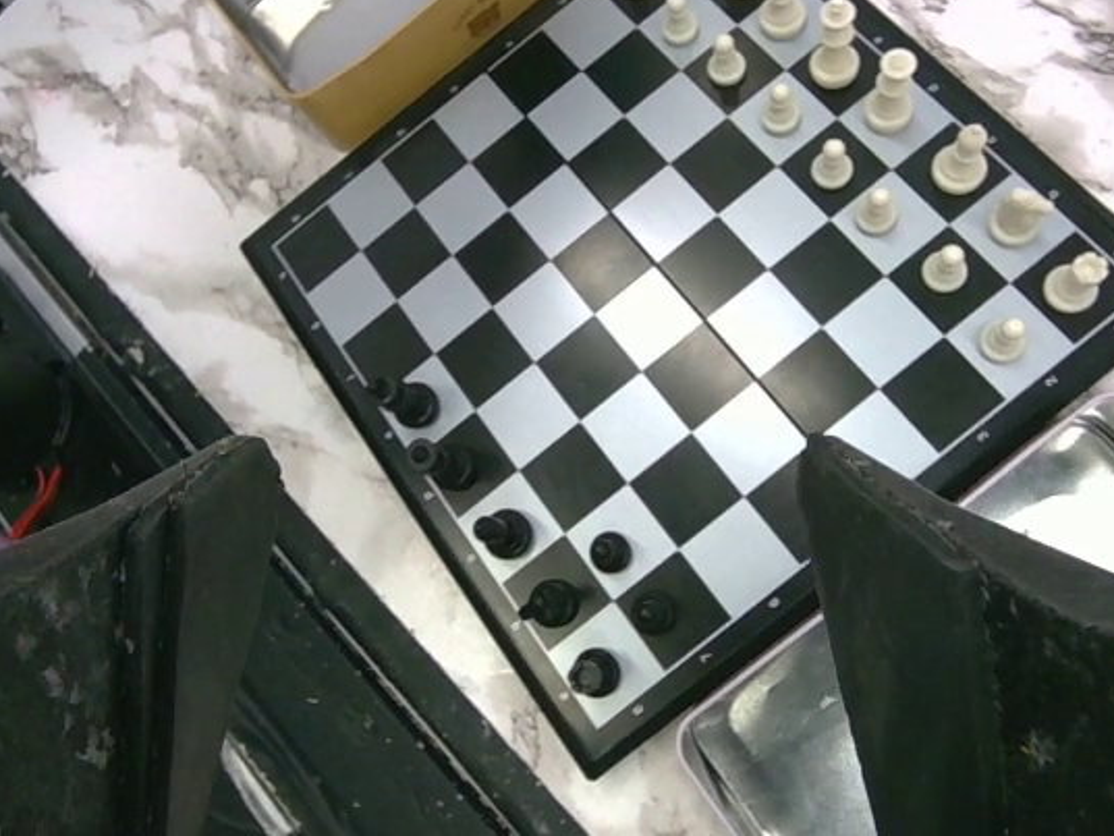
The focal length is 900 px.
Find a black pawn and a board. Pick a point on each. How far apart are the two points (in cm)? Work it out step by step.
Black pawn: pixel (440, 461), depth ≈ 35.3 cm
Board: pixel (575, 256), depth ≈ 37.9 cm
Offset across the image ≈ 9.8 cm
Depth offset = 37.9 − 35.3 = 2.6 cm
Straight-line distance = √(offset across the image² + depth offset²) = √(9.8² + 2.6²) = 10.1 cm
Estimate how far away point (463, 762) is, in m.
0.355
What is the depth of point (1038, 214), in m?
0.320
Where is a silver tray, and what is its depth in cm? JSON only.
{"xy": [1112, 492], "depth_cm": 32.0}
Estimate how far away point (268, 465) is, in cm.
14.6
